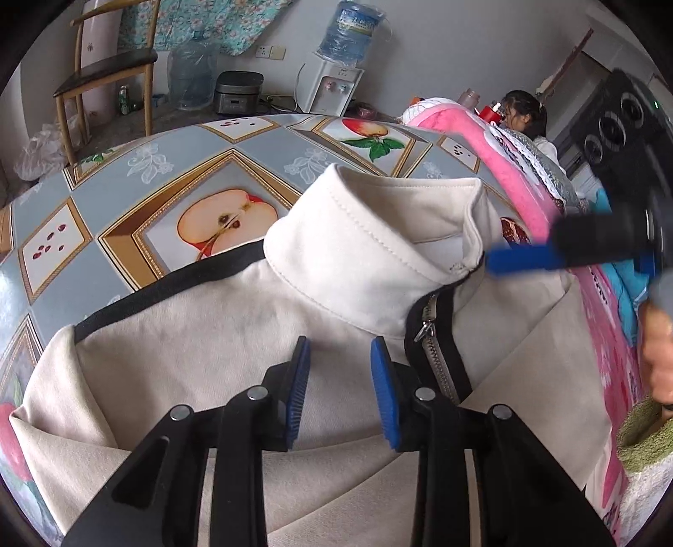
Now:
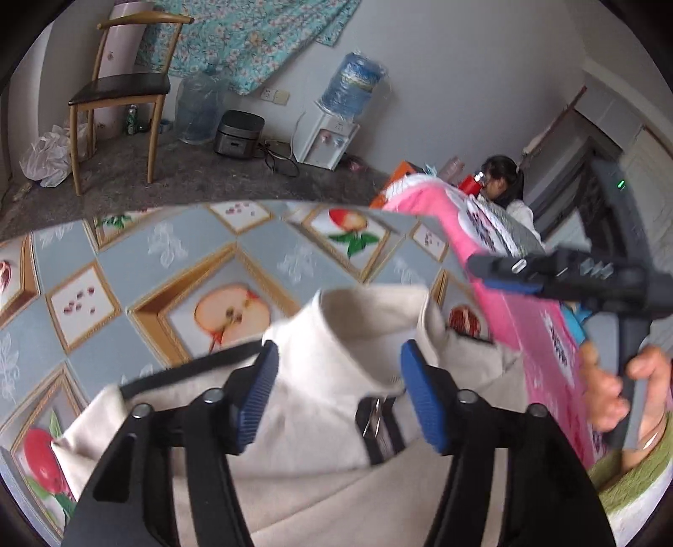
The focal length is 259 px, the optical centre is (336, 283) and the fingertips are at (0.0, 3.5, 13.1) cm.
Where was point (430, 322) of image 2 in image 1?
[485, 217]
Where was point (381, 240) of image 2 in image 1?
[406, 146]
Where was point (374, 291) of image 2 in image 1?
[410, 183]
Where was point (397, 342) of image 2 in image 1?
[439, 250]
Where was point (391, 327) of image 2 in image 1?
[433, 231]
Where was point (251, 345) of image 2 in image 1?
[248, 248]
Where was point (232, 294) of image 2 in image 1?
[227, 198]
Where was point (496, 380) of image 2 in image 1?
[558, 302]
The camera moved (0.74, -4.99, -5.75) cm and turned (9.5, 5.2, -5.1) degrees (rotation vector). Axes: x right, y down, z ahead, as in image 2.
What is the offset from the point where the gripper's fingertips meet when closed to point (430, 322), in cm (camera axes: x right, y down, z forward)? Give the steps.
Match in image 1: (485, 217)
Lens distortion: too large to triangulate
Depth ≈ 24.5 cm
Right of the camera ≈ 9.4 cm
Down from the camera ≈ 3.9 cm
Offset = (right, down, depth) - fingertips = (9.4, 3.9, 24.5) - (0.0, 3.5, 13.1) = (9.4, 0.4, 11.4) cm
If I closed now, would that point be between the fingertips? no
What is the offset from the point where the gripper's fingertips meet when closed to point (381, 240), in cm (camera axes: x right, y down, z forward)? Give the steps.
Match in image 1: (406, 146)
Lens distortion: too large to triangulate
Depth ≈ 36.2 cm
Right of the camera ≈ 6.4 cm
Down from the camera ≈ -6.2 cm
Offset = (right, down, depth) - fingertips = (6.4, -6.2, 36.2) - (0.0, 3.5, 13.1) = (6.4, -9.7, 23.1) cm
If I closed now, would that point be between the fingertips? no
